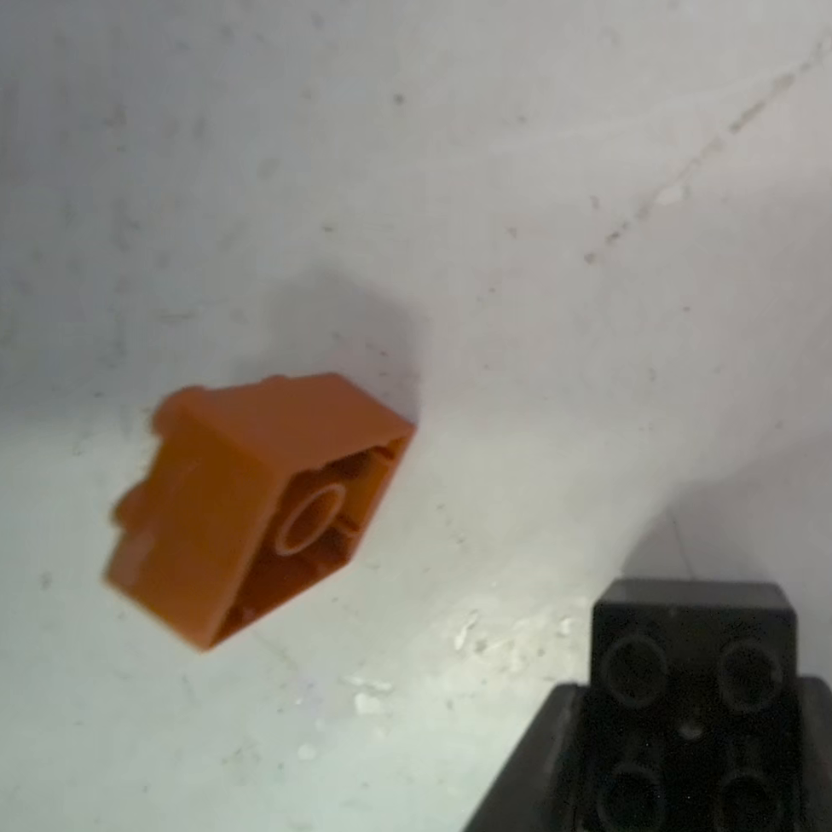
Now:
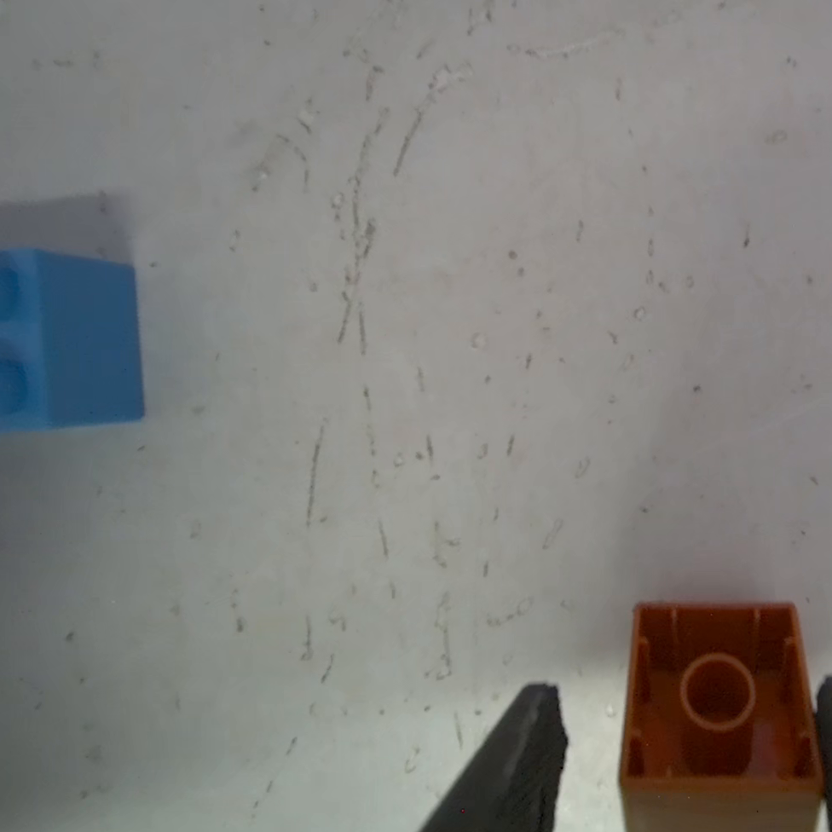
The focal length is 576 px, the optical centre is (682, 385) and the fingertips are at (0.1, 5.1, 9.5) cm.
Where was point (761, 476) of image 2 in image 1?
[455, 215]
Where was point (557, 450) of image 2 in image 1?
[244, 141]
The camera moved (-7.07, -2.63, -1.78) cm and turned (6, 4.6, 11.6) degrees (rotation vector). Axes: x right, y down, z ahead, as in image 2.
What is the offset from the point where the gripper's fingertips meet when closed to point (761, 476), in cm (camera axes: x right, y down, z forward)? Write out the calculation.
Match in image 1: (455, 215)
Lens distortion: small
Corrected for the turn = (455, 215) rotated by (-6, -4.6, -11.6) degrees = (381, 327)
Disparity in x = 381 - 761 = -380 px
Pixels from centre = 381 - 682 = -301 px
Depth = (focal length * move right - pixels from centre * move ahead) / disparity = (576 * (-7.07) - (-301) * (-1.78)) / (-380) = (-4072.32 - 535.78) / (-380) = -4608.1 / (-380) = 12.1 cm
Right of the camera = (x - centre x) * depth / focal length = (761 - 682) * 12.1 / 576 = 1.7 cm
Down from the camera = (y - centre y) * depth / focal length = (476 - 385) * 12.1 / 576 = 1.9 cm
Offset = (right, down, depth) - fingertips = (1.7, 1.9, 12.1) - (0.1, 5.1, 9.5) = (1.6, -3.2, 2.6) cm
Would the fingertips close on that exact spot? no
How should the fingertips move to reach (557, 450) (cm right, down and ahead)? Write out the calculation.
Match in image 1: (244, 141)
Lens distortion: small
Corrected for the turn = (244, 141) rotated by (-6, -4.6, -11.6) degrees = (145, 294)
Disparity in x = 145 - 557 = -412 px
Pixels from centre = 145 - 682 = -537 px
Depth = (focal length * move right - pixels from centre * move ahead) / disparity = (576 * (-7.07) - (-537) * (-1.78)) / (-412) = (-4072.32 - 955.86) / (-412) = -5028.18 / (-412) = 12.2 cm
Right of the camera = (x - centre x) * depth / focal length = (557 - 682) * 12.2 / 576 = -2.6 cm
Down from the camera = (y - centre y) * depth / focal length = (450 - 385) * 12.2 / 576 = 1.4 cm
Offset = (right, down, depth) - fingertips = (-2.6, 1.4, 12.2) - (0.1, 5.1, 9.5) = (-2.7, -3.7, 2.7) cm
Would the fingertips close on that exact spot? no
